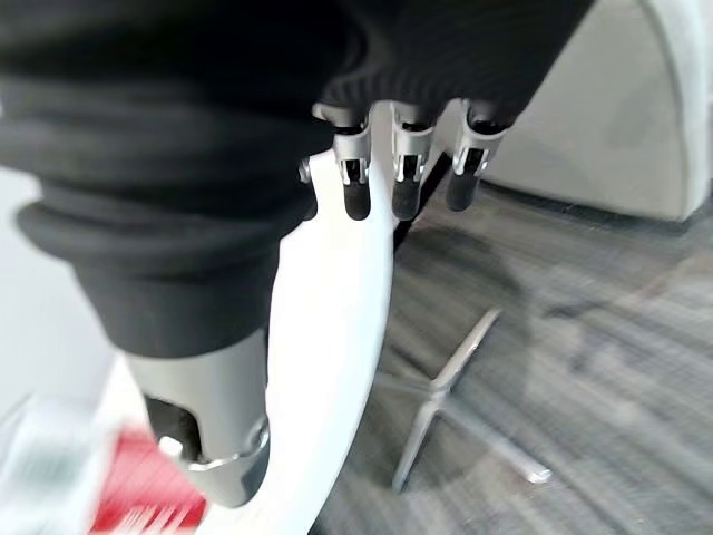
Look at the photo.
Find the depth of the spot at pixel (560, 329).
A) 148.7 centimetres
B) 39.9 centimetres
C) 61.9 centimetres
D) 95.9 centimetres
C
Need depth of the spot at pixel (706, 268) from the camera.
A) 26.5 centimetres
B) 50.9 centimetres
B
Range to the spot at pixel (469, 369)?
A) 70.4 centimetres
B) 291.3 centimetres
C) 143.2 centimetres
A
